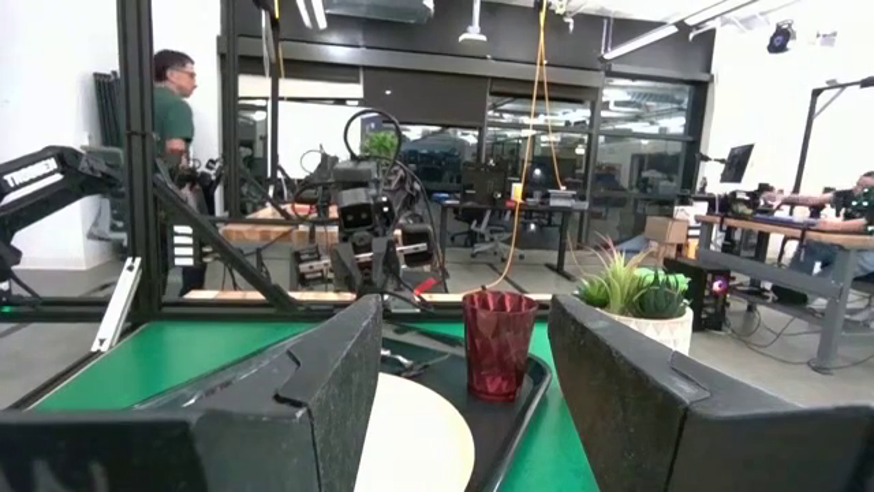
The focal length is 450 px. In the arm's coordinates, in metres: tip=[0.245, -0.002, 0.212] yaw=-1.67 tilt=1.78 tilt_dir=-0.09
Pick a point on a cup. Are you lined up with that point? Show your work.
Cup: at (493, 323)
Going straight down, the gripper lands: below the picture
Error right in the picture ≈ 0.067 m
Error up in the picture ≈ 0.369 m
Picture right, in the arm's axes = (cos(yaw), sin(yaw)) = (cos(-1.67), sin(-1.67)) = (-0.099, -0.995)
Picture up, in the arm's axes = (-sin(yaw), cos(yaw)) = (0.995, -0.099)
Move = error right * picture right + error up * picture up = 0.067 * (-0.099, -0.995) + 0.369 * (0.995, -0.099) = (0.361, -0.103) m
Target = tip + move = (0.245, -0.002) + (0.361, -0.103) = (0.606, -0.105) m
Distance to move = sqrt(0.361^2 + (-0.103)^2) = 0.375 m
Lined up (within 0.02 m)? 0.375 >= 0.02, so no
